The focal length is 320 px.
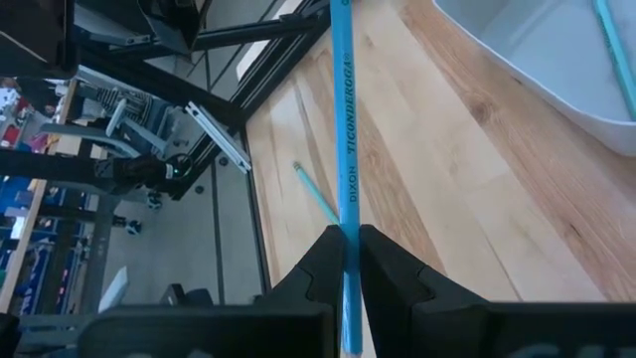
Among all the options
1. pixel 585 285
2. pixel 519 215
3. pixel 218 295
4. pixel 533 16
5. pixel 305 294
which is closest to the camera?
pixel 305 294

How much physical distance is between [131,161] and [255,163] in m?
0.262

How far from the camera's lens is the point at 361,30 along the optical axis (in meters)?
0.437

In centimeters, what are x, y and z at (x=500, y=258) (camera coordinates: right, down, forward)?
(14.1, 6.0, 24.9)

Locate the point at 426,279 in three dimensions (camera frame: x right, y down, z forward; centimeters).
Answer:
(2.3, 2.1, 6.7)

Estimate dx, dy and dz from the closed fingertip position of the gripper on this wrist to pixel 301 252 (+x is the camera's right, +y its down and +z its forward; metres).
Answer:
(-0.032, 0.071, 0.300)

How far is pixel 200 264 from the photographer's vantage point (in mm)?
2235

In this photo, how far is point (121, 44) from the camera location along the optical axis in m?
0.445

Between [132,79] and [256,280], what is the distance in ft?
1.153

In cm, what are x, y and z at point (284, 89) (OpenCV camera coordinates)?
(-5.7, -15.4, 54.0)

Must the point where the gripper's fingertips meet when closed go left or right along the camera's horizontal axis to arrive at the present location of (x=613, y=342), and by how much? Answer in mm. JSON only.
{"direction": "right", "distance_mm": 22}

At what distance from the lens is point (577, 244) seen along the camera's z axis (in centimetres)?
21.7

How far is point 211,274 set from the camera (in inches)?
82.28

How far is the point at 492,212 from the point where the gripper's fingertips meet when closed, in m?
0.201

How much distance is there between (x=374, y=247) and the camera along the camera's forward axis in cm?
8.8

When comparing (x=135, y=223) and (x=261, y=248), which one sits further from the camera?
(x=135, y=223)

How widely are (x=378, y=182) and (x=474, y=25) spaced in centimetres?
17.6

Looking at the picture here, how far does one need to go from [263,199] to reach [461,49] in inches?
13.03

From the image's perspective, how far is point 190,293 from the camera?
50.06 inches

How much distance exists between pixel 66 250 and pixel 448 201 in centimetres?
352.6

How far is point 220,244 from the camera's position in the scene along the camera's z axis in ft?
6.920

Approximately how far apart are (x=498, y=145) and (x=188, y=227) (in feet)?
8.429

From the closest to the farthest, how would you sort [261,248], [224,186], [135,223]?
[261,248], [224,186], [135,223]

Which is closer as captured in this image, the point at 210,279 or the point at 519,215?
the point at 519,215

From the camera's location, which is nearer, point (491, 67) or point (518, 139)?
point (518, 139)

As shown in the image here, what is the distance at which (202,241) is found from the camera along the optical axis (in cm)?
230.0

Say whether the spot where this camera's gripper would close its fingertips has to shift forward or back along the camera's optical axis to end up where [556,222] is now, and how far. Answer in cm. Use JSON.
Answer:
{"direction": "forward", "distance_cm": 12.0}
